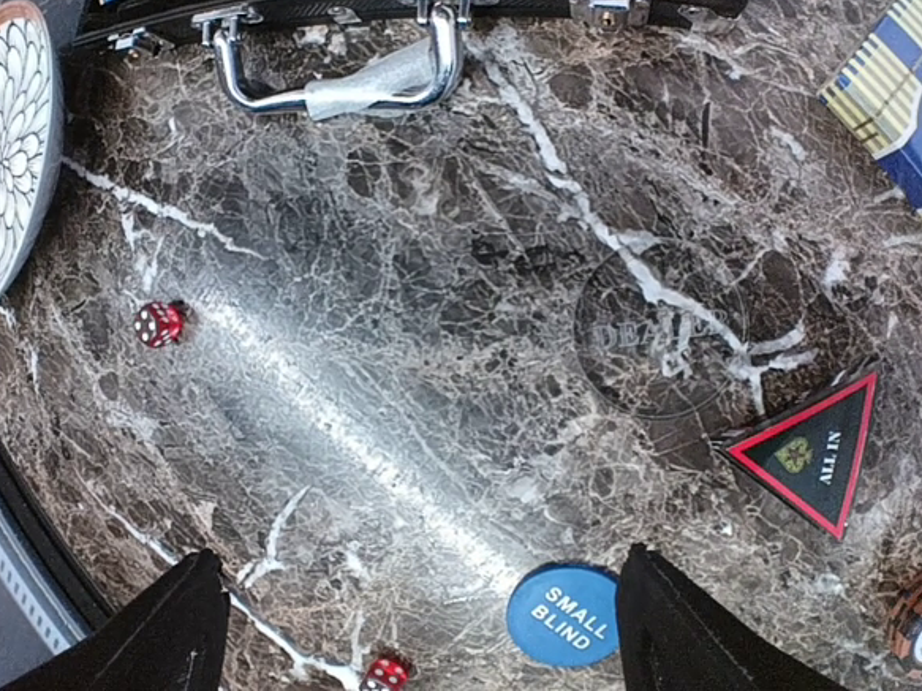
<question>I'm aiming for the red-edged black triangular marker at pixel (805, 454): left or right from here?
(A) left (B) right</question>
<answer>(B) right</answer>
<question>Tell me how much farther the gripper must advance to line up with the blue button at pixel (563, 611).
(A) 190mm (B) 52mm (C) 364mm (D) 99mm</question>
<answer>(B) 52mm</answer>
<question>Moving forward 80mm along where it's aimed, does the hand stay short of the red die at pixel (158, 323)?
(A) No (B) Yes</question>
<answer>(B) Yes</answer>
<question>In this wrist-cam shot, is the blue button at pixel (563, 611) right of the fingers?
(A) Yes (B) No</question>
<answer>(A) Yes</answer>
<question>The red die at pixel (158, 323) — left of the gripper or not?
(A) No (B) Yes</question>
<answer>(B) Yes</answer>
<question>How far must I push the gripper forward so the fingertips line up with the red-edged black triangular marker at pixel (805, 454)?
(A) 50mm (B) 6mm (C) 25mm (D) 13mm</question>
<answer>(A) 50mm</answer>
